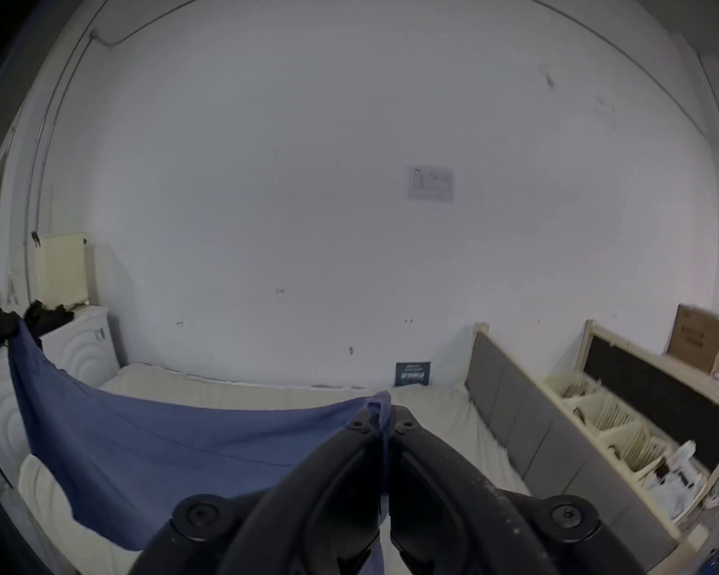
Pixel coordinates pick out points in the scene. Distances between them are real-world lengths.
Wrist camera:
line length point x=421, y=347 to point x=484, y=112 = 123.0 cm
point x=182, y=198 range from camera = 110.0 cm
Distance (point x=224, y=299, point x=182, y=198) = 57.9 cm
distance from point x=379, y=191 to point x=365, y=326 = 61.5 cm
